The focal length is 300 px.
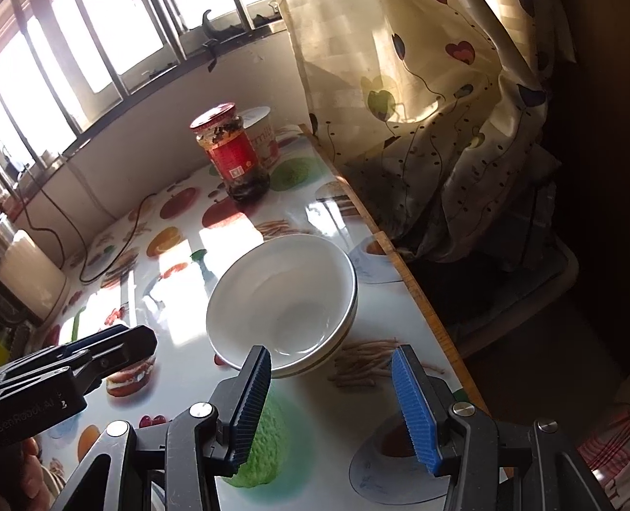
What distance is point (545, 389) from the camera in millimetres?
546

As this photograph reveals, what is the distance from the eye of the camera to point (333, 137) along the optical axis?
49.5 centimetres

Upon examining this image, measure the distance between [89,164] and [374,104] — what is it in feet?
1.98

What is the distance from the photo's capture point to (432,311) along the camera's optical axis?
215 millimetres

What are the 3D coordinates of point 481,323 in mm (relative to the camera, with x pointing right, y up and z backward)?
(326, -130, -502)

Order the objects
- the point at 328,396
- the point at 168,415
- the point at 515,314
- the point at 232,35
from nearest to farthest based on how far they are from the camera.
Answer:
the point at 328,396, the point at 168,415, the point at 232,35, the point at 515,314

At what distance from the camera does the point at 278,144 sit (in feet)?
1.72

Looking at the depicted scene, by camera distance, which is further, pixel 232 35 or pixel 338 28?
pixel 232 35

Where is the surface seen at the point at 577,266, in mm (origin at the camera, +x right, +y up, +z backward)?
(627, -11, -499)

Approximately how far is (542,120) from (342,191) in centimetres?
31.8

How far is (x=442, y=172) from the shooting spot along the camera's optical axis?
418 millimetres

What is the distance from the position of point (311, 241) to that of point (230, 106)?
234 millimetres

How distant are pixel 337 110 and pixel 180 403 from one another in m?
0.47

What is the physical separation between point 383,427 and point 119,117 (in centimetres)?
67.9

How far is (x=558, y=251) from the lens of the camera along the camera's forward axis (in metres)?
0.53

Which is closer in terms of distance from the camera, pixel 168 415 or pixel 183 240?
pixel 168 415

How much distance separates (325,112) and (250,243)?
0.29m

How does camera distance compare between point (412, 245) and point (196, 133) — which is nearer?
point (196, 133)

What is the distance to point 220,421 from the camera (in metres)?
0.07

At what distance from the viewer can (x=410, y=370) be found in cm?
9.5

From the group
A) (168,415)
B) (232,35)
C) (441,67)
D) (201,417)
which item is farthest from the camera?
(232,35)

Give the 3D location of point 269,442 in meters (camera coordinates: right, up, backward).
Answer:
(-0.035, -0.136, -0.184)

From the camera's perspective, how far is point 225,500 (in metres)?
0.16
